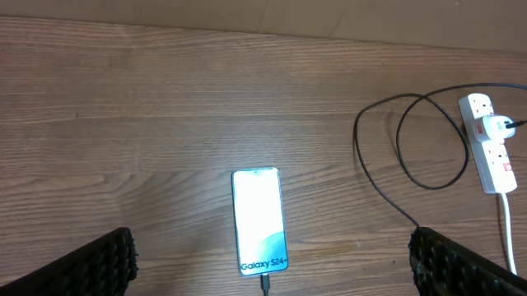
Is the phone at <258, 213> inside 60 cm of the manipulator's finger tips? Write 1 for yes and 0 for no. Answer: 1
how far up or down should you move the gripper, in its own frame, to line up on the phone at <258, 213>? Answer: 20.1 cm down
